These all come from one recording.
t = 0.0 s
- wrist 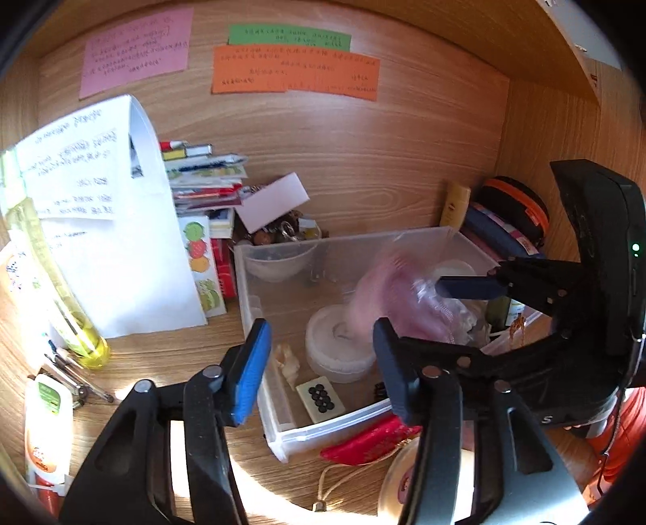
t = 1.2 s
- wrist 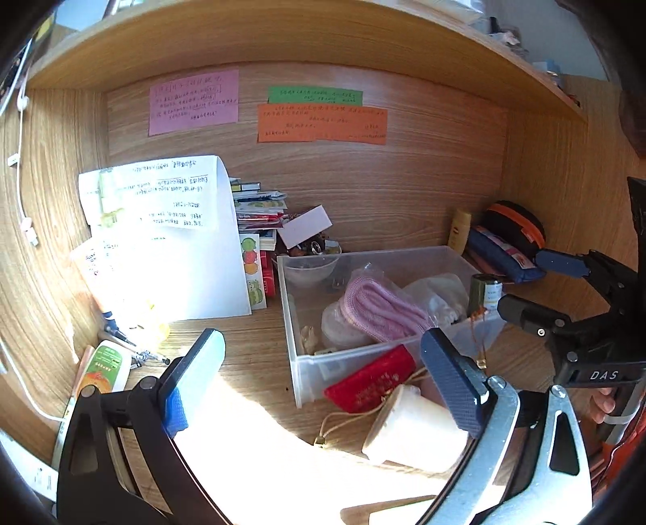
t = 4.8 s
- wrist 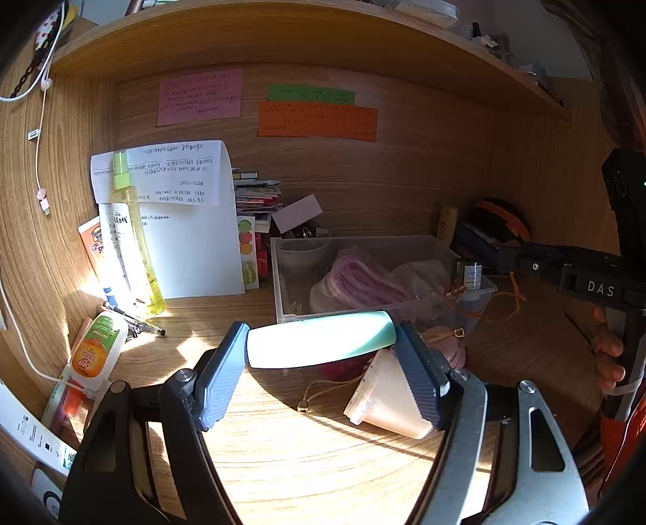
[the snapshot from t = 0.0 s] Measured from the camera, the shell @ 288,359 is one hundred eighty-eight millimetres away.
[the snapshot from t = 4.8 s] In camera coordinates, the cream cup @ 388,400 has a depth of one hundred fifty millimetres.
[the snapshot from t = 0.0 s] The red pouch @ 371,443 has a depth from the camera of one hundred thirteen millimetres.
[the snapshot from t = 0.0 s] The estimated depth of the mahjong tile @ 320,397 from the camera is one hundred fifty-seven millimetres.
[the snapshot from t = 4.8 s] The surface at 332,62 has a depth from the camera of two hundred ninety-four millimetres.
